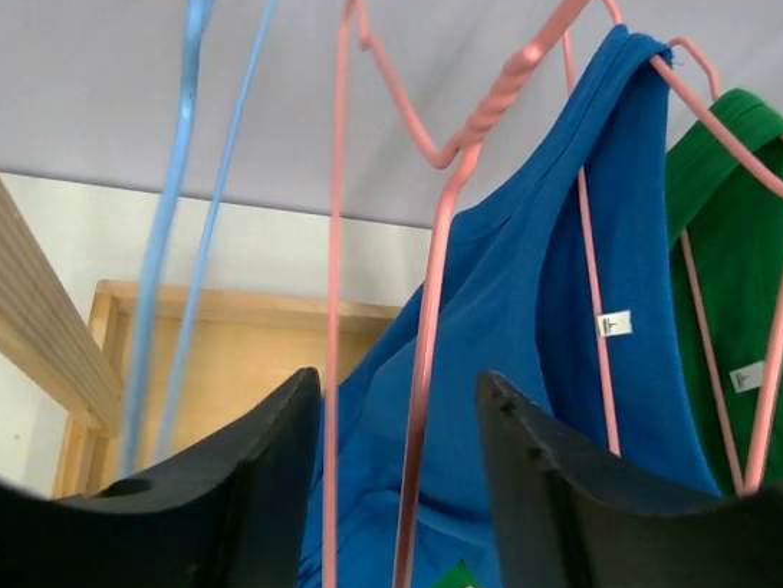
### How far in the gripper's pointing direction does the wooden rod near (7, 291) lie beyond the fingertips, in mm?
73 mm

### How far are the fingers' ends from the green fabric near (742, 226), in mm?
234 mm

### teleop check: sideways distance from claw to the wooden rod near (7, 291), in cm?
Left 16.6 cm

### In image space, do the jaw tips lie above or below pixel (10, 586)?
Above

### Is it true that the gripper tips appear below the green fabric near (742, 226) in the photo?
Yes

